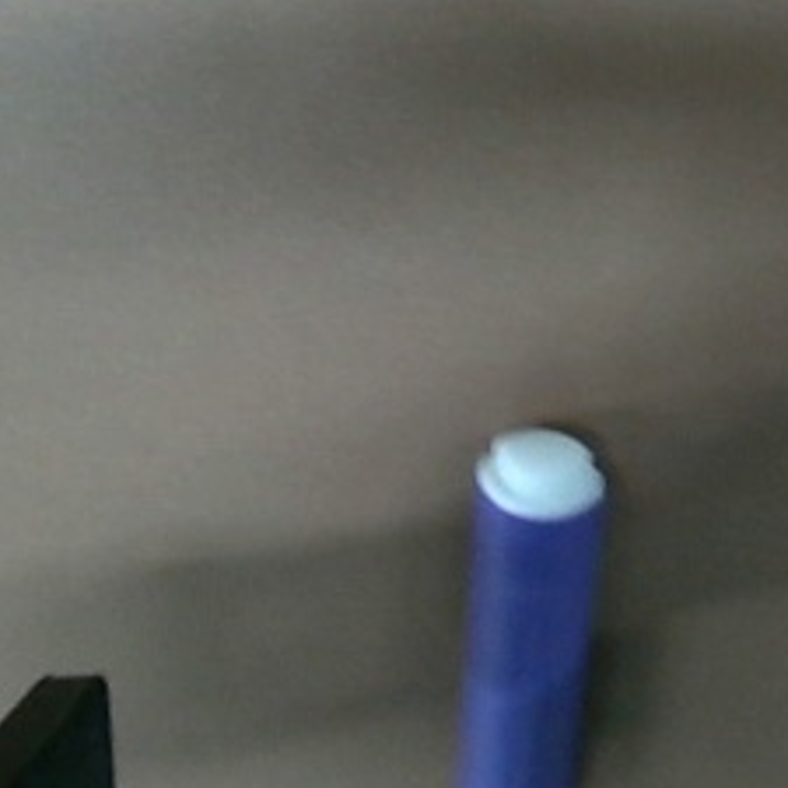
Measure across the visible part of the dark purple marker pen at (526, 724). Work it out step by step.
True size ≈ 1.6 cm
Endpoints: (461, 720), (583, 729)
Apparent size = sqrt((583 - 461)^2 + (729 - 720)^2) = 122 px
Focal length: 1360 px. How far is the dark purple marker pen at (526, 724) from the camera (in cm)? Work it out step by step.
Distance from the camera = focal length * true size / apparent size = 1360 * 1.6 / 122 = 17.8 cm
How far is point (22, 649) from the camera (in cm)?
18.1
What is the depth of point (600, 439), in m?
0.170
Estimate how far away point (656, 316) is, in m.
0.166
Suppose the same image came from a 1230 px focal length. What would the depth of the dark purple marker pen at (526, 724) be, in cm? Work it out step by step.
Distance from the camera = focal length * true size / apparent size = 1230 * 1.6 / 122 = 16.1 cm
